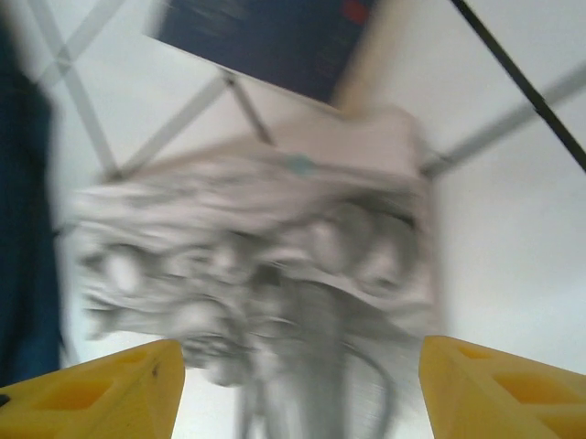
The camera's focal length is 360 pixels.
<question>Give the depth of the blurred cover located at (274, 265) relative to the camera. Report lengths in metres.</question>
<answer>approximately 0.162 metres</answer>
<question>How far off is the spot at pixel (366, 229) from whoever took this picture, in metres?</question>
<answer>approximately 0.143 metres</answer>
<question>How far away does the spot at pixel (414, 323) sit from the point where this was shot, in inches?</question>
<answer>approximately 5.3 inches</answer>
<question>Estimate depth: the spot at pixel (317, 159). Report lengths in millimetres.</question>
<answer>approximately 152 millimetres</answer>
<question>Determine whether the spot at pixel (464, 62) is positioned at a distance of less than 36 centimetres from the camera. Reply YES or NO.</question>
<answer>YES</answer>
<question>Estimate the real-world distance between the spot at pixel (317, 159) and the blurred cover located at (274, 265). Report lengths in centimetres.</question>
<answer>approximately 5.0 centimetres</answer>
